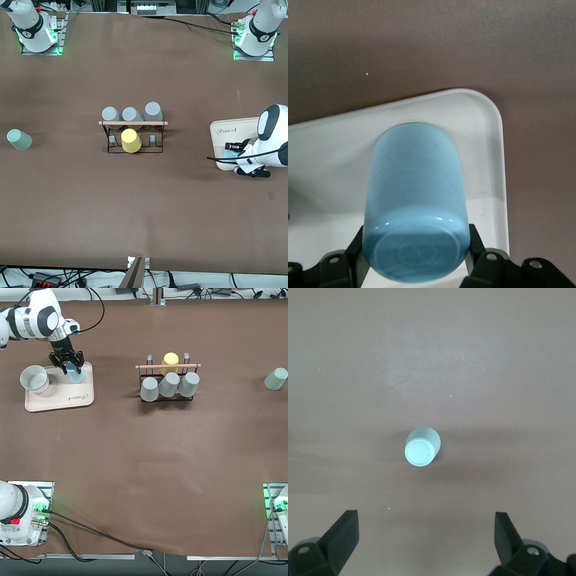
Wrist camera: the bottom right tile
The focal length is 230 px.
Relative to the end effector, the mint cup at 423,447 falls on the left.
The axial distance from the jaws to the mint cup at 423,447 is 0.272 metres.
